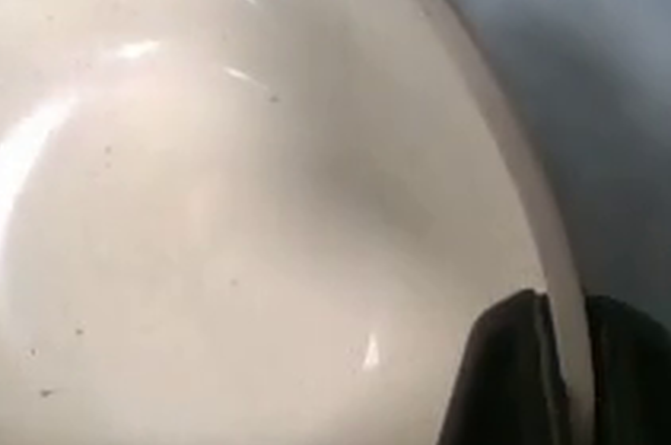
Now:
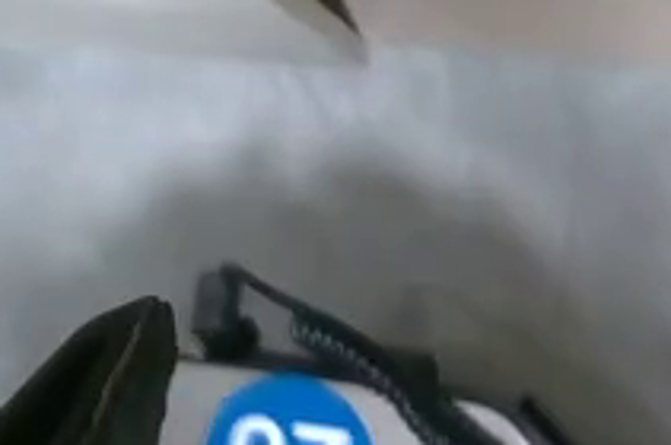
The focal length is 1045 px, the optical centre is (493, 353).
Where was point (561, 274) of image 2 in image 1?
out of view
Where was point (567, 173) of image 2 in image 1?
out of view
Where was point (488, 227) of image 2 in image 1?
out of view
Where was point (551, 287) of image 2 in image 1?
out of view
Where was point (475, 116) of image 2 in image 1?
out of view
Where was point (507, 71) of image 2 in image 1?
out of view
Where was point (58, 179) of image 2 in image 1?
out of view
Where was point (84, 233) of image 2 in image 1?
out of view
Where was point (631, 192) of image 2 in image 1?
out of view
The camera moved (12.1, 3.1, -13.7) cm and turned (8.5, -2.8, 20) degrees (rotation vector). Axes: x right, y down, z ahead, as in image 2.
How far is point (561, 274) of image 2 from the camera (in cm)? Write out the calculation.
Same point in image 1: out of view, so can't triangulate
Estimated depth ≈ 76.4 cm
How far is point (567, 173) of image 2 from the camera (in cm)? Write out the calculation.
Same point in image 1: out of view, so can't triangulate
Estimated depth ≈ 75.3 cm
